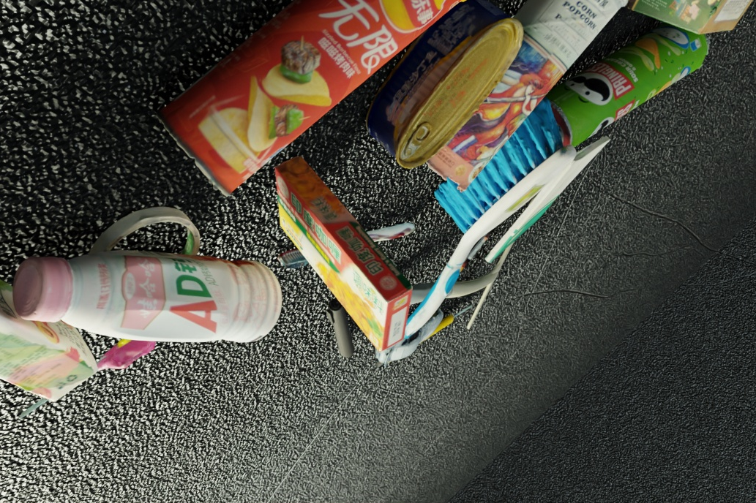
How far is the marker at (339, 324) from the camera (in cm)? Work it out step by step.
Opposite edges: (333, 298), (349, 357)
Physical span across the line of sight ≈ 7.4 cm
Span in pixels = √((349 − 333)² + (357 − 298)²) = 61 px
Focal length ≈ 670 px
Distance = focal length × physical span / span in pixels = 670 × 7.4 / 61 = 81.3 cm
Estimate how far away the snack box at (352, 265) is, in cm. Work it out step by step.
Opposite edges: (275, 174), (404, 329)
Physical span across the line of sight ≈ 16.2 cm
Span in pixels = √((404 − 275)² + (329 − 174)²) = 202 px
Distance = focal length × physical span / span in pixels = 670 × 16.2 / 202 = 53.7 cm
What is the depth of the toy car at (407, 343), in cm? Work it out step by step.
Opposite edges: (377, 360), (443, 315)
Physical span across the line of sight ≈ 11.4 cm
Span in pixels = √((443 − 377)² + (360 − 315)²) = 80 px
Distance = focal length × physical span / span in pixels = 670 × 11.4 / 80 = 95.5 cm
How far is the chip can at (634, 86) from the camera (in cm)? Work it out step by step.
Opposite edges: (559, 127), (704, 35)
Physical span across the line of sight ≈ 19.4 cm
Span in pixels = √((704 − 559)² + (127 − 35)²) = 172 px
Distance = focal length × physical span / span in pixels = 670 × 19.4 / 172 = 75.6 cm
